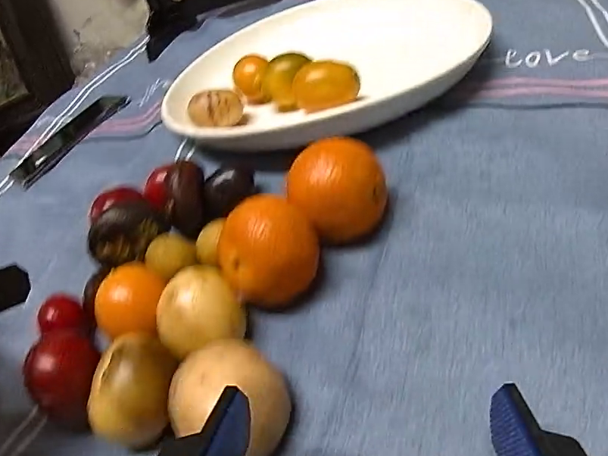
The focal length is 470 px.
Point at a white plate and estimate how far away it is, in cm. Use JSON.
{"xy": [411, 42], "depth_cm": 34.2}
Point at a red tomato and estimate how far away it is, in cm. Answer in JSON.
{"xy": [113, 196], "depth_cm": 23.4}
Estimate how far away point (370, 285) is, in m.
0.190
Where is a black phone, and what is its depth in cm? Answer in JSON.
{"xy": [100, 110], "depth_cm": 43.5}
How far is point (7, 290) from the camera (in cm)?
15.8
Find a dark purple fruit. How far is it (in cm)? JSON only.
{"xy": [230, 185], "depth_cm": 23.4}
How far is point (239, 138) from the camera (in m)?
0.246
